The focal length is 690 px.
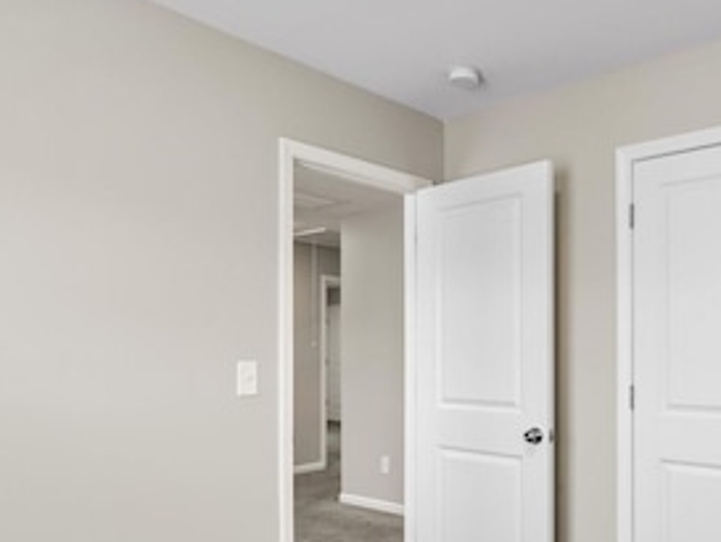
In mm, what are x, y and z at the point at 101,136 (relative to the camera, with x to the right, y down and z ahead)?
(-788, -402, 2368)

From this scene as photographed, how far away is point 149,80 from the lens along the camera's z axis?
250 centimetres

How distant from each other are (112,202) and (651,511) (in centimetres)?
227

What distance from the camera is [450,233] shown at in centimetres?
319

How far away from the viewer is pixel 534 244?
2813 millimetres

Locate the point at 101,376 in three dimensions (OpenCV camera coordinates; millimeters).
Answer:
(-795, 352, 2279)

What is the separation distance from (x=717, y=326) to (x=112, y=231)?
2.14 metres

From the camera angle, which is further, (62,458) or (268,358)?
(268,358)

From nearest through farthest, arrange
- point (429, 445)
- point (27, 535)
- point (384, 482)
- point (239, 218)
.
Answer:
point (27, 535)
point (239, 218)
point (429, 445)
point (384, 482)

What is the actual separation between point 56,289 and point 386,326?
3.69 m

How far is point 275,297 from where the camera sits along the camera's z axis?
275 centimetres

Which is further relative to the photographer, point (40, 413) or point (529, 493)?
point (529, 493)

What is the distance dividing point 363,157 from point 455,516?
5.51 ft

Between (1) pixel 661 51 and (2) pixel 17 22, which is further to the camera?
(1) pixel 661 51

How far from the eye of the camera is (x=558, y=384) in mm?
2932

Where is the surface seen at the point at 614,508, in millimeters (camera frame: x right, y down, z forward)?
(1076, 1006, 2679)

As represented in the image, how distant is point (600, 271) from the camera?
283 centimetres

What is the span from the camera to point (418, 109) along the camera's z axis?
11.3 ft

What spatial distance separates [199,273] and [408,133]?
135 centimetres

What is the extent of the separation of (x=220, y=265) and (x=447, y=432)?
1.28m

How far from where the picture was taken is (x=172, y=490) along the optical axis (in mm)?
2400

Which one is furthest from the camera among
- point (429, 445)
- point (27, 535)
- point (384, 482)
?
point (384, 482)

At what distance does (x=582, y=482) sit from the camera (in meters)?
2.80
